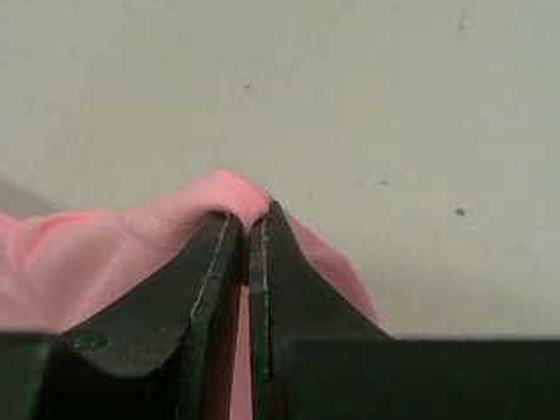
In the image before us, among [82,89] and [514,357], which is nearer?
[514,357]

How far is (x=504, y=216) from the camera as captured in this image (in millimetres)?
431

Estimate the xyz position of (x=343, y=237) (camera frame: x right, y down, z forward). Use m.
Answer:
(0.042, 0.017, 0.459)

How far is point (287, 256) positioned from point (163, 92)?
0.499 metres

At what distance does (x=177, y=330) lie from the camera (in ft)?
0.263

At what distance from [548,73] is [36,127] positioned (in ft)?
1.410

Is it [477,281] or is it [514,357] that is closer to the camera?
[514,357]

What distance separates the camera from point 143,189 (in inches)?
21.10

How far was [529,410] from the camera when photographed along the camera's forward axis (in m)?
0.032

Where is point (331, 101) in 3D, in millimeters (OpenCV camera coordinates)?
(39, -83, 523)

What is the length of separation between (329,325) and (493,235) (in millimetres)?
365

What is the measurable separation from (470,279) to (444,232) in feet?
0.119

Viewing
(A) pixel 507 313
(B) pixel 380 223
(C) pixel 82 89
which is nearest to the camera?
(A) pixel 507 313

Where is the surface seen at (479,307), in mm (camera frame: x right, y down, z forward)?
(115, 56, 407)

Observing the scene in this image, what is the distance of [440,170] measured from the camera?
0.462m

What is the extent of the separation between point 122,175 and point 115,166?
1.3 centimetres

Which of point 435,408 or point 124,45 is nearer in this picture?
point 435,408

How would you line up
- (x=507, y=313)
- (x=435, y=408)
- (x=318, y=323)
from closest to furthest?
(x=435, y=408), (x=318, y=323), (x=507, y=313)

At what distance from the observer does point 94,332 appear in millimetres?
79

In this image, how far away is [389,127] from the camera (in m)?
0.493

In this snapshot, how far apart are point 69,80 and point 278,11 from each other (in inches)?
8.08

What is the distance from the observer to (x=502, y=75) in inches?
19.11

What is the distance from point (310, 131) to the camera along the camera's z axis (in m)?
0.514
